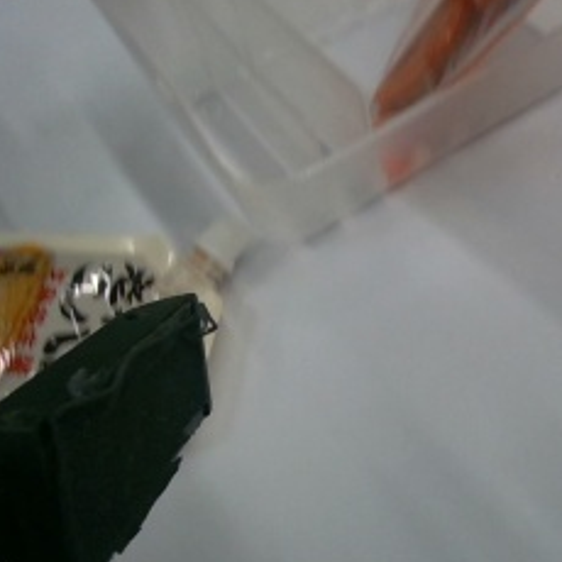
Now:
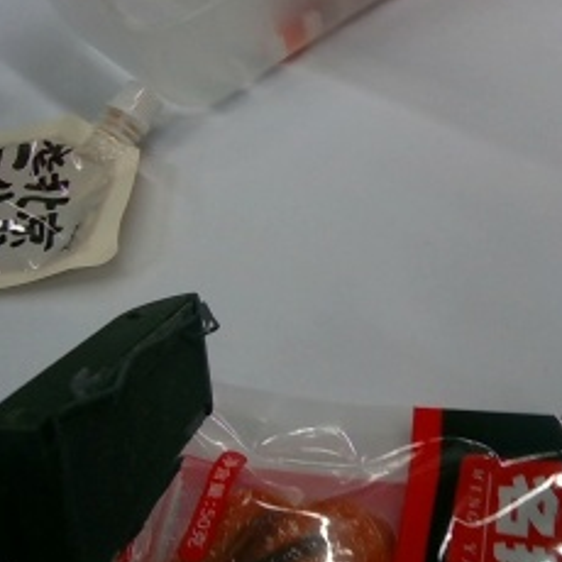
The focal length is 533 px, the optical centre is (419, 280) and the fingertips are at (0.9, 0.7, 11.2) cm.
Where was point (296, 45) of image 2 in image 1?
[399, 176]
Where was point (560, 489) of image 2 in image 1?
out of view
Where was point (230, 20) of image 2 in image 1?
[338, 169]
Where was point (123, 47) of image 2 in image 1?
[229, 186]
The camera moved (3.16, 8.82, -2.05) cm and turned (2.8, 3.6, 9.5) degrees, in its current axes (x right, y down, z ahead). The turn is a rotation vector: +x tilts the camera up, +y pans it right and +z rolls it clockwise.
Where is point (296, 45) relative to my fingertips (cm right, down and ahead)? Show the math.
Match in image 1: (399, 176)
Lens distortion: small
Without the rotation = (399, 176) rotated by (-2.8, -3.6, -9.5) degrees = (351, 210)
Shift in y = 210 - 45 = 165 px
Pixels from centre = 210 - 280 = -70 px
Depth = (focal length * move down - pixels from centre * move ahead) / shift = (533 * 8.82 - (-70) * (-2.05)) / 165 = (4701.06 - 143.5) / 165 = 4557.56 / 165 = 27.6 cm
Right of the camera = (x - centre x) * depth / focal length = (296 - 419) * 27.6 / 533 = -6.4 cm
Down from the camera = (y - centre y) * depth / focal length = (45 - 280) * 27.6 / 533 = -12.2 cm
From the fingertips = (right, down, depth) - fingertips = (-6.4, -12.2, 27.6) - (0.9, 0.7, 11.2) = (-7.3, -12.9, 16.4) cm
Between the fingers? no
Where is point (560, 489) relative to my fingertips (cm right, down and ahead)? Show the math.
Match in image 1: out of view, so can't triangulate
Estimated depth ≈ 14.3 cm
Right of the camera = (x - centre x) * depth / focal length = (560 - 419) * 14.3 / 533 = 3.8 cm
Down from the camera = (y - centre y) * depth / focal length = (489 - 280) * 14.3 / 533 = 5.6 cm
From the fingertips = (right, down, depth) - fingertips = (3.8, 5.6, 14.3) - (0.9, 0.7, 11.2) = (2.9, 4.9, 3.1) cm
Between the fingers? no
